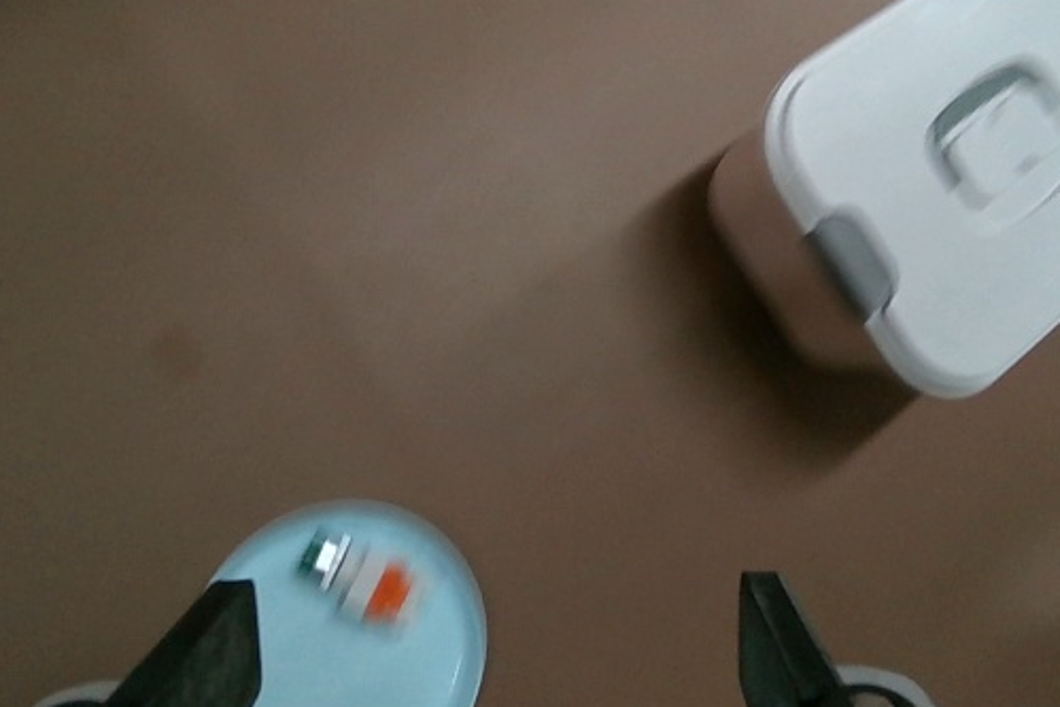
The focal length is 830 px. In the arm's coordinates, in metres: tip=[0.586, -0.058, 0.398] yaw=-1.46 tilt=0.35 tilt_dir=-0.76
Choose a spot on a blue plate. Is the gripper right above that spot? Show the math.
Blue plate: pixel (364, 703)
Going straight down, the gripper lands at: (382, 458)
Error right in the picture ≈ -0.011 m
Error up in the picture ≈ -0.152 m
Picture right, in the arm's axes = (cos(yaw), sin(yaw)) = (cos(-1.46), sin(-1.46)) = (0.111, -0.994)
Picture up, in the arm's axes = (-sin(yaw), cos(yaw)) = (0.994, 0.111)
Move = error right × picture right + error up × picture up = -0.011 × (0.111, -0.994) + (-0.152) × (0.994, 0.111) = (-0.152, -0.006) m
Target = tip + move = (0.586, -0.058) + (-0.152, -0.006) = (0.434, -0.064) m
Distance to move = √((-0.152)² + (-0.006)²) = 0.152 m
Lined up (within 0.02 m)? 0.152 ≥ 0.02, so no
